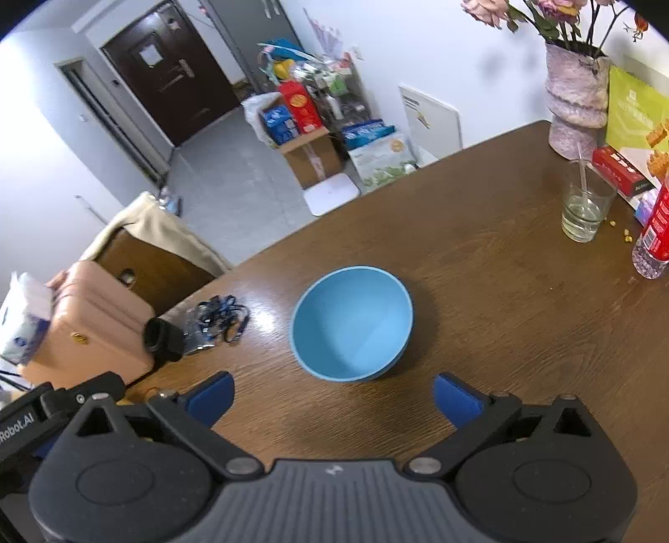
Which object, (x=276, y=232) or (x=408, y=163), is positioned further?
(x=276, y=232)

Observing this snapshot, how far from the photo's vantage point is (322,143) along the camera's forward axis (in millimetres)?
1694

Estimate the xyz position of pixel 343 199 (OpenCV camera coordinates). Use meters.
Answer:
(0.039, -0.587, 1.741)

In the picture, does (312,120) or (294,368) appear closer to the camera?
(294,368)

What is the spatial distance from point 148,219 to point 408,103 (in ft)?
3.93

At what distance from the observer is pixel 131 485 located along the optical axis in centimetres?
4.2

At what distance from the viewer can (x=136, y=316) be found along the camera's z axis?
0.52m

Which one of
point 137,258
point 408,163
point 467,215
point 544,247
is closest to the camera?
point 544,247

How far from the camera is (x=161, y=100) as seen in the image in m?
3.20

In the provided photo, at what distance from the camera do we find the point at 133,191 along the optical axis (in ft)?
7.86

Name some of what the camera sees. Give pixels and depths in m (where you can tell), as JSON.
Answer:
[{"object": "round brown wooden table", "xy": [502, 293], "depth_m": 0.382}, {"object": "glass", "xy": [586, 209]}, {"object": "flower vase", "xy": [577, 92]}]

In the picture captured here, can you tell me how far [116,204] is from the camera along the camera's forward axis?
207.9 centimetres

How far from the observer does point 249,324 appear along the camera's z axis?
0.51 metres

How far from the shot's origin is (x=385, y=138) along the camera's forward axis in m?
1.46

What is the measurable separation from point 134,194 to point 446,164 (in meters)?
2.93

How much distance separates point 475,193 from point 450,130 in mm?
742

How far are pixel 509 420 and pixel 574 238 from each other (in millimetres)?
457

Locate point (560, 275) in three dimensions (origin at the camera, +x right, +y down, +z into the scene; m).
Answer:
(0.319, -0.036, 0.358)
